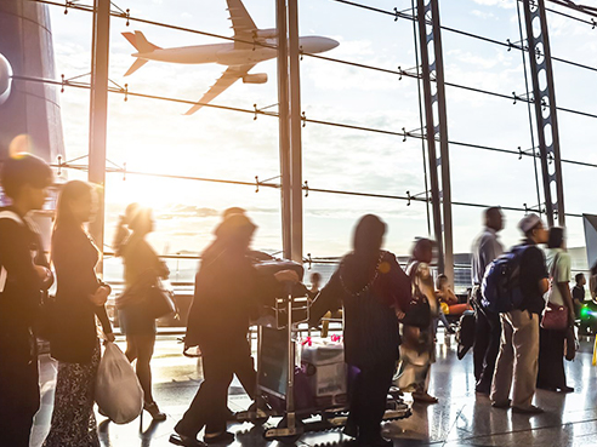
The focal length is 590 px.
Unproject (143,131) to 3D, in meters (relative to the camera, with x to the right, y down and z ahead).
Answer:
(-1.87, -1.12, 7.37)

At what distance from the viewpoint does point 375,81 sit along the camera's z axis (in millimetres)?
9174

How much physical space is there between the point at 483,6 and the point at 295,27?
4060 millimetres

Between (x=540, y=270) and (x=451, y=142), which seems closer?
(x=540, y=270)

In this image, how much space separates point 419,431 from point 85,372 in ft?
5.74

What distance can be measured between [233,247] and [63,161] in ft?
15.3

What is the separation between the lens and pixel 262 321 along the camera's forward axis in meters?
3.28

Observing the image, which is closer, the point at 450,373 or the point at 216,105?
the point at 450,373

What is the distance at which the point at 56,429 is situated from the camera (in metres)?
2.44

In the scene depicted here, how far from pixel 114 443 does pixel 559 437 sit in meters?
2.29

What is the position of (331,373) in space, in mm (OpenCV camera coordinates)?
(187, 838, 3244)

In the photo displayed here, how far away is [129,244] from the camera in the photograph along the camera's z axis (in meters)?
3.22

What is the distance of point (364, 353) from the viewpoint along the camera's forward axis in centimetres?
284

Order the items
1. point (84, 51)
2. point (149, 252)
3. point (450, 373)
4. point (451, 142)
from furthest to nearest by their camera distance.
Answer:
point (451, 142) → point (84, 51) → point (450, 373) → point (149, 252)

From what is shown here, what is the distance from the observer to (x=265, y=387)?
3.37 metres

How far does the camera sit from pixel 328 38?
8.46m

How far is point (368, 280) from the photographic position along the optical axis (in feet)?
9.41

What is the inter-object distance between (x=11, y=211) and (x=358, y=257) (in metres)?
1.50

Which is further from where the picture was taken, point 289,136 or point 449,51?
point 449,51

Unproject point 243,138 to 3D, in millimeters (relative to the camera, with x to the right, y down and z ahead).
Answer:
(-737, -1145, 8084)

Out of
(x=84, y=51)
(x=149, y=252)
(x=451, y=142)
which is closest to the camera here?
(x=149, y=252)

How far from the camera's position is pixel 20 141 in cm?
742

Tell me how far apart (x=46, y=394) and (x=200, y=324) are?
1.83 metres
